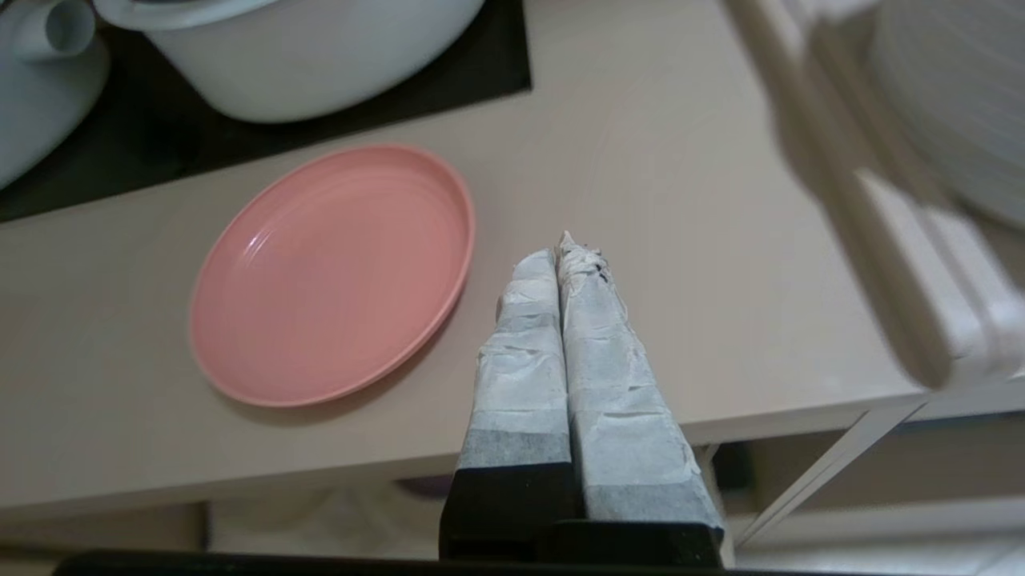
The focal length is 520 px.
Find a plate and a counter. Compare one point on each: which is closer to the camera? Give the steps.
Plate: pixel (332, 272), depth ≈ 35.5 cm
Counter: pixel (681, 240), depth ≈ 30.0 cm
Depths: 30.0 < 35.5
Closer to the camera: counter
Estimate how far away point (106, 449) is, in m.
0.33
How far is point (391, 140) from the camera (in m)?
0.41
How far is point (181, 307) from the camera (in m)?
0.38
